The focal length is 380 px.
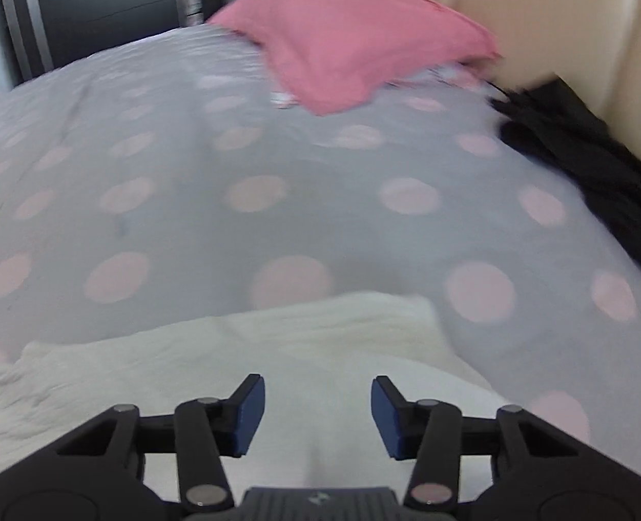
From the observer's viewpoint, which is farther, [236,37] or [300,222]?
[236,37]

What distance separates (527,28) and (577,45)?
0.129m

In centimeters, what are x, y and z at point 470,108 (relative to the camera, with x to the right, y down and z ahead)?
(28.3, -29.4, 65.6)

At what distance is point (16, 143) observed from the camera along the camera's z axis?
65.8cm

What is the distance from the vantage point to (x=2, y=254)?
0.400 meters

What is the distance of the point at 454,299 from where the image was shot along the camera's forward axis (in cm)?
34.9

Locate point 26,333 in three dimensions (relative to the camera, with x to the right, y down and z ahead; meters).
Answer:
(-0.313, 0.070, 0.315)

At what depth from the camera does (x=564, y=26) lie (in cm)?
51.2

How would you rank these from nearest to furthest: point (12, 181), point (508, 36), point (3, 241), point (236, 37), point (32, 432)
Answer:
point (32, 432) < point (3, 241) < point (12, 181) < point (508, 36) < point (236, 37)

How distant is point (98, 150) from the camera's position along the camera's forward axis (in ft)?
1.873

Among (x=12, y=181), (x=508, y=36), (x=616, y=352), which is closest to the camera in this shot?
(x=616, y=352)

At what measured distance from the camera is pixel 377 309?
34.2 centimetres

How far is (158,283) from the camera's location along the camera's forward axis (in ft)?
1.192

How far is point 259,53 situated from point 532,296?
898mm

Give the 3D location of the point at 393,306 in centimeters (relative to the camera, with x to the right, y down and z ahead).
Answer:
(6.6, 4.1, 34.4)

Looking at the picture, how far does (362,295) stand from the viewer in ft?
1.159

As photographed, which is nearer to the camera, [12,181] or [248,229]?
[248,229]

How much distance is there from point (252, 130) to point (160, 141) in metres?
0.153

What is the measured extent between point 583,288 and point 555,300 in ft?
0.169

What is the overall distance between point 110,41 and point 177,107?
6.147 ft

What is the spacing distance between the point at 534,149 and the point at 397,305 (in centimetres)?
38.6

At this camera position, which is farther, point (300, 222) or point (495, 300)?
point (300, 222)

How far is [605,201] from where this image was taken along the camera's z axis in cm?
42.7
